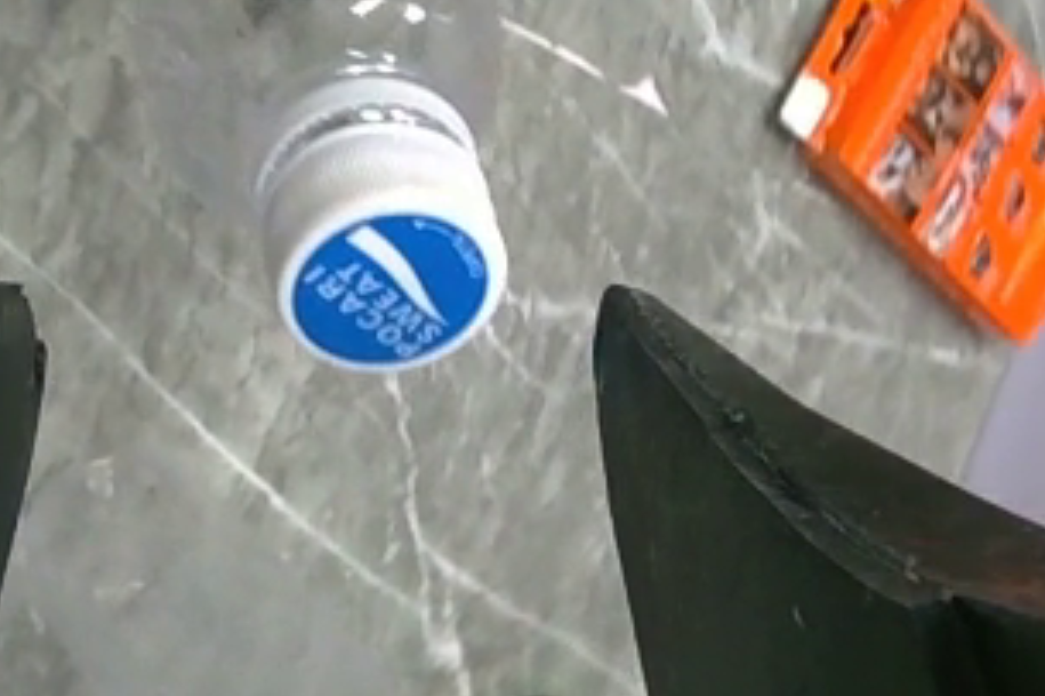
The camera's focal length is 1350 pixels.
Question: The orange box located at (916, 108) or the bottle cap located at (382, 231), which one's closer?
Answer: The bottle cap

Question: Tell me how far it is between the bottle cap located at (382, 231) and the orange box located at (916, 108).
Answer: Roughly 480 mm

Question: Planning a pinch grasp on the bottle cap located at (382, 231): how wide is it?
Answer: Roughly 29 mm

